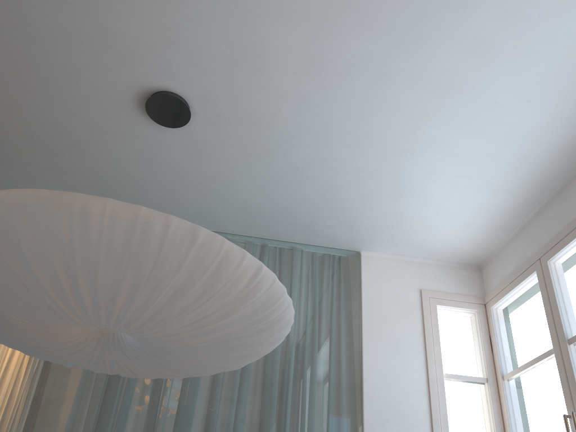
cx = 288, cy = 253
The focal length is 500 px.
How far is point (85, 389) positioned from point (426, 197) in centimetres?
239

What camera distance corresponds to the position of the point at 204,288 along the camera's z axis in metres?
1.61

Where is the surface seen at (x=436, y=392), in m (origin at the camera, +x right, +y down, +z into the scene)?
(0.98, 0.92, 3.28)

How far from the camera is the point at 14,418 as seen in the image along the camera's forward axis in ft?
9.24

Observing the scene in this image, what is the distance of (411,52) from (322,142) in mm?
706

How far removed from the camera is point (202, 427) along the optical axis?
9.68 feet

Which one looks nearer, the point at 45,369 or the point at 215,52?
the point at 215,52

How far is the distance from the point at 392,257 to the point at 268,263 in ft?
3.15

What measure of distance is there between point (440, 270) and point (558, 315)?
3.43 feet

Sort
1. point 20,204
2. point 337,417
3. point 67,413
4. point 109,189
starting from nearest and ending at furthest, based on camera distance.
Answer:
point 20,204, point 67,413, point 337,417, point 109,189

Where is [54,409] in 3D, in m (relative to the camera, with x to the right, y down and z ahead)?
(-1.35, 0.90, 2.87)

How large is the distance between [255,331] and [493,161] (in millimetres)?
1808

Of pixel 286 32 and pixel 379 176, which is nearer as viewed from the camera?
pixel 286 32

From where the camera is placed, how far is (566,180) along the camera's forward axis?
2.93 metres

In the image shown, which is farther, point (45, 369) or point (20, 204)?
point (45, 369)

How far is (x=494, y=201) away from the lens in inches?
124

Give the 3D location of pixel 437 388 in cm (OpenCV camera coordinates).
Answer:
(99, 90, 330)

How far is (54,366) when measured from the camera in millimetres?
2994

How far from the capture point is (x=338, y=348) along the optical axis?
3.34 metres

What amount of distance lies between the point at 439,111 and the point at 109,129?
5.94ft

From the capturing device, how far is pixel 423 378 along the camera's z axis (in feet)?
10.9

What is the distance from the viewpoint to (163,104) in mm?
2595

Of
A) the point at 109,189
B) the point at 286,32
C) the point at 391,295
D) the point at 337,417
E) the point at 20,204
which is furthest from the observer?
the point at 391,295
